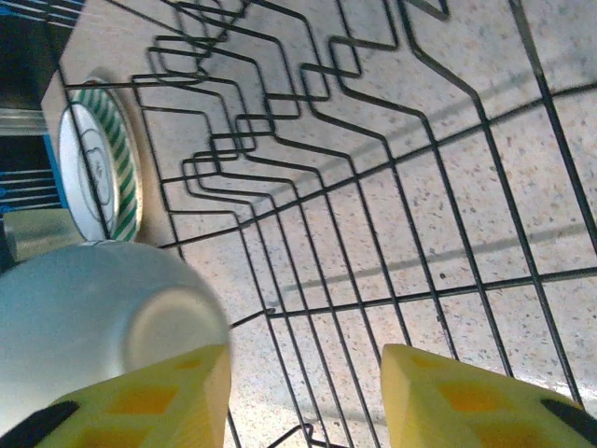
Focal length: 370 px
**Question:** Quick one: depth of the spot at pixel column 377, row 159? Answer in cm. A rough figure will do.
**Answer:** roughly 24 cm

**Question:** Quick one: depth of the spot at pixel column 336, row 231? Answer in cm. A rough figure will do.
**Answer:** roughly 27 cm

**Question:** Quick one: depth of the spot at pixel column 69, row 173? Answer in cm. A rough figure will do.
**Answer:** roughly 56 cm

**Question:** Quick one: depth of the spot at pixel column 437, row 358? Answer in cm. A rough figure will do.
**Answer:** roughly 8 cm

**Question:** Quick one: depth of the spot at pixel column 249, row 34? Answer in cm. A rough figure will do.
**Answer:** roughly 29 cm

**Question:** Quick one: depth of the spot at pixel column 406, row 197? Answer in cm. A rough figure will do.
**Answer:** roughly 23 cm

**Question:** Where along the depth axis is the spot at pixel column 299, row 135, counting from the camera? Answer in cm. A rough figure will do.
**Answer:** roughly 28 cm

